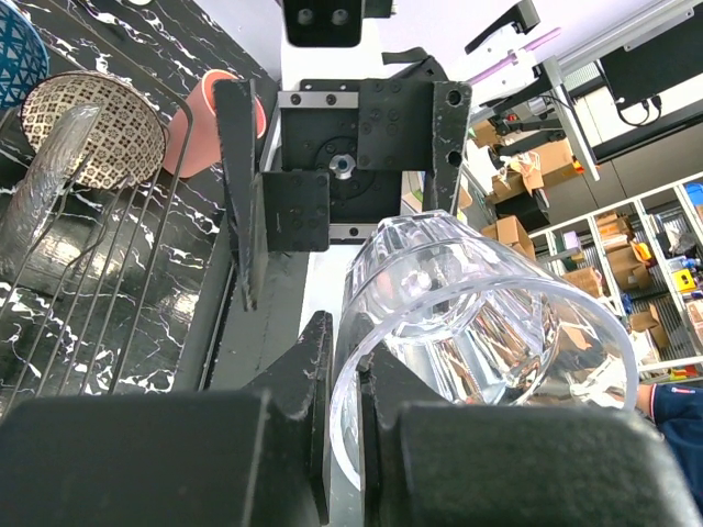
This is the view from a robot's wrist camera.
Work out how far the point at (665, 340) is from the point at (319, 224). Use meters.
The straight-line distance between the point at (665, 340) and the point at (319, 224) is 4.231 m.

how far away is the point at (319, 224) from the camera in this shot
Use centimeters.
In camera coordinates, the point at (319, 224) has a depth of 25.9 cm.

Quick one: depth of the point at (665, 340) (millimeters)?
The point at (665, 340) appears at a camera distance of 3523 mm.

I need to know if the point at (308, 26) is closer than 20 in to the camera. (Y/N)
Y

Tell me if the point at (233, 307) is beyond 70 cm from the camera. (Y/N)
N

